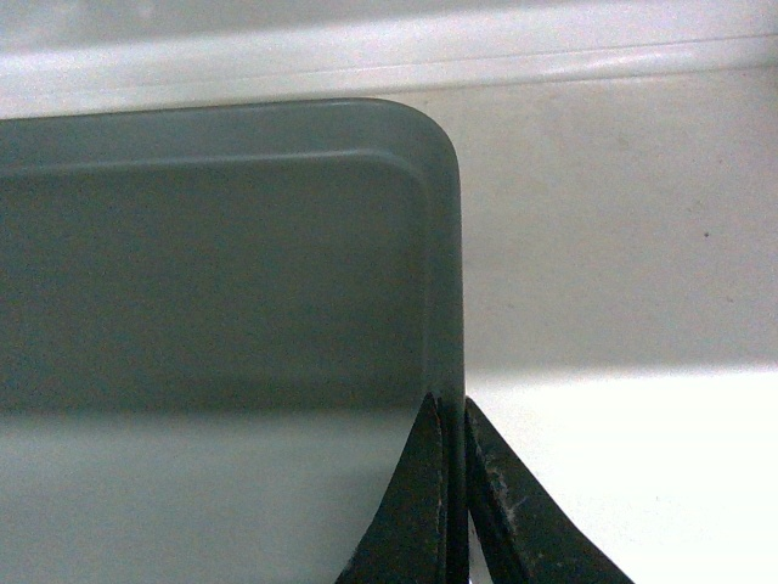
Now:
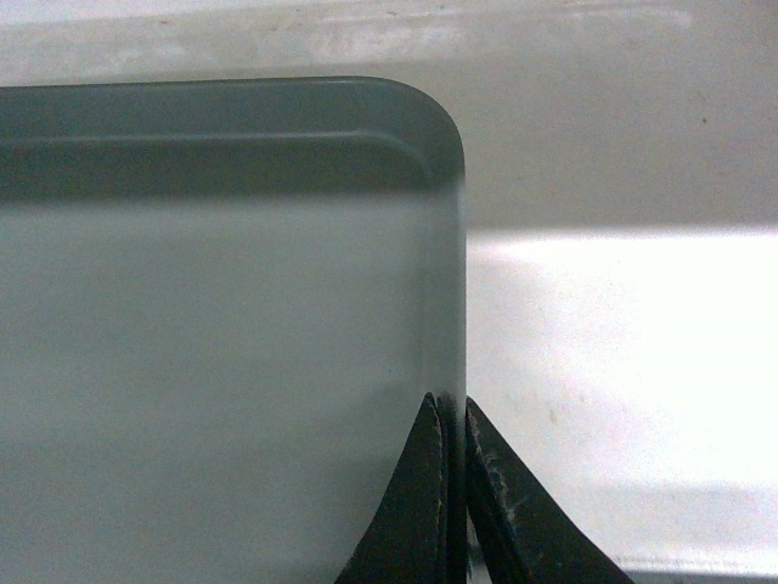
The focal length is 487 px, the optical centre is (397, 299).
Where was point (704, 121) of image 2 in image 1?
[707, 237]
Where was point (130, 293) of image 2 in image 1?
[29, 562]
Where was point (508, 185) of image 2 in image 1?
[498, 315]
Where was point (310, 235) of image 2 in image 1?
[250, 483]
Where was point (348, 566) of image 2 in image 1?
on the gripper
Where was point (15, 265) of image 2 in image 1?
out of view
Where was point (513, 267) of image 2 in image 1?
[503, 419]
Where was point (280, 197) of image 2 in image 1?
[217, 428]
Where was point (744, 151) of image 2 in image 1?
[753, 275]
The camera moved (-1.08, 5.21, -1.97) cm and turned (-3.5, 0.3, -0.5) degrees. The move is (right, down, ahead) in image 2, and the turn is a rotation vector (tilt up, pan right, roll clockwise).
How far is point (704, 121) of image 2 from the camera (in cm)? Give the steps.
In image 1: (707, 237)
Lens distortion: small
With the camera's turn undone = (707, 237) rotated by (3.5, -0.3, 0.5) degrees = (707, 209)
Parallax in y = 209 − 121 = 88 px
Pixels from centre = 209 − 299 = -90 px
Depth = (focal length × move down − pixels from centre × move ahead) / parallax = (487 × 5.21 − (-90) × (-1.97)) / 88 = (2537.27 − 177.3) / 88 = 2359.97 / 88 = 26.8 cm
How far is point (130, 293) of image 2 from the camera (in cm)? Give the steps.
In image 1: (29, 562)
Lens distortion: small
With the camera's turn undone = (29, 562) rotated by (3.5, -0.3, 0.5) degrees = (34, 523)
Parallax in y = 523 − 293 = 230 px
Pixels from centre = 523 − 299 = 224 px
Depth = (focal length × move down − pixels from centre × move ahead) / parallax = (487 × 5.21 − 224 × (-1.97)) / 230 = (2537.27 − (-441.28)) / 230 = 2978.55 / 230 = 13.0 cm
